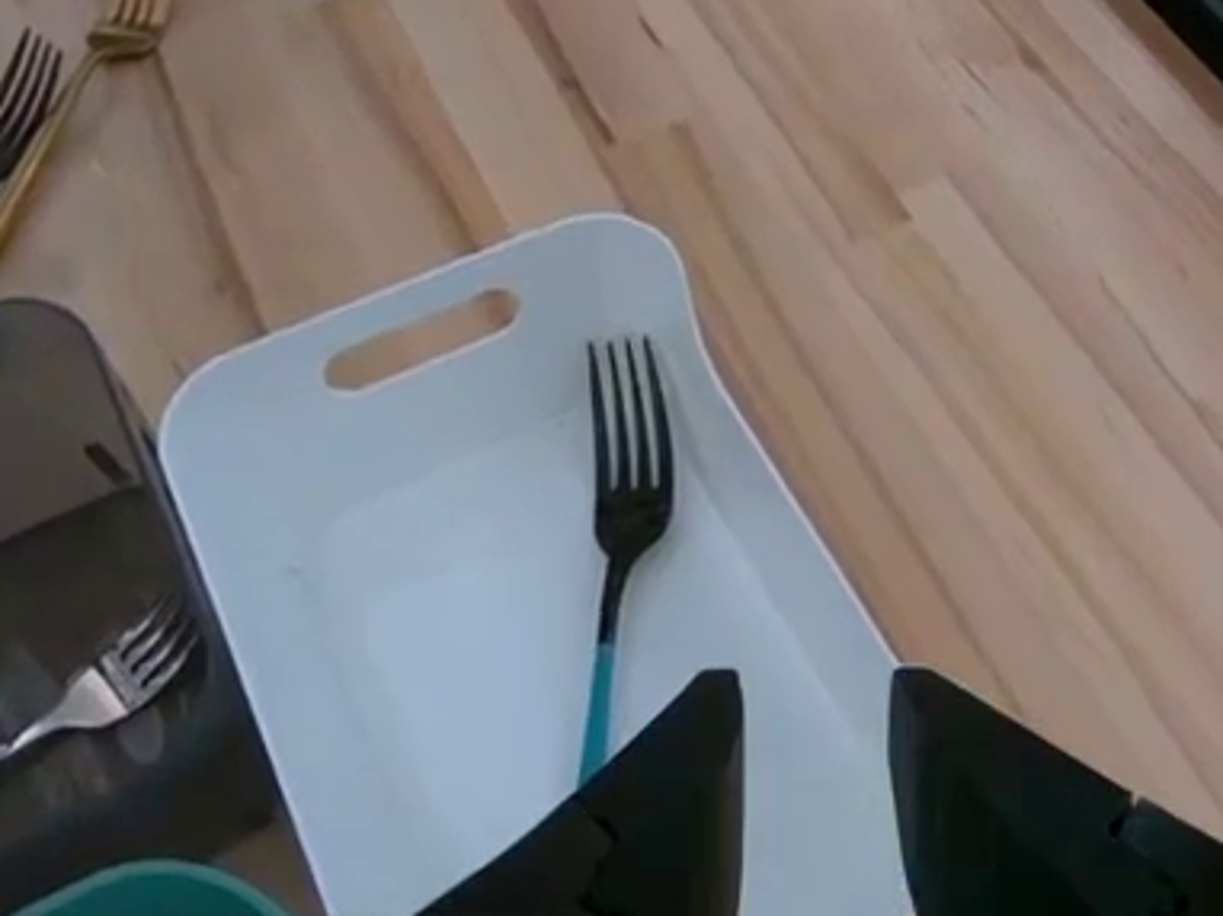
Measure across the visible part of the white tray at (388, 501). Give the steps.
Real size ≈ 15.0 cm
Opposite edges: (276, 766), (826, 557)
Size in pixels = √((826 − 276)² + (766 − 557)²) = 588 px
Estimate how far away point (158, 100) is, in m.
0.409
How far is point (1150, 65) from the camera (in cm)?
44.0
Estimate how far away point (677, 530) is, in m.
0.334
